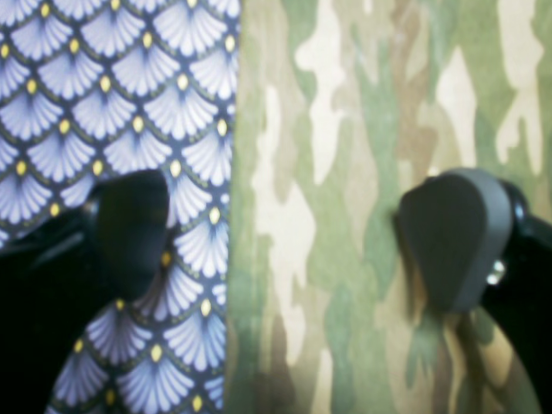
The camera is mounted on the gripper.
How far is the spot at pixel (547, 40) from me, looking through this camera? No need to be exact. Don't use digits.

twelve centimetres

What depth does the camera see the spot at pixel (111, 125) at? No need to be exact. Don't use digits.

fifteen centimetres

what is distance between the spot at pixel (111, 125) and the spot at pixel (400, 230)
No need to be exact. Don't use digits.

fourteen centimetres

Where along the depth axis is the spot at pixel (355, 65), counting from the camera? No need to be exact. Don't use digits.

thirteen centimetres

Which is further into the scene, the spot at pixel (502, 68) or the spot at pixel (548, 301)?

the spot at pixel (502, 68)

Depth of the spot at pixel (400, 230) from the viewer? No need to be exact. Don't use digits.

twelve centimetres

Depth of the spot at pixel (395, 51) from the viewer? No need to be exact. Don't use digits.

thirteen centimetres

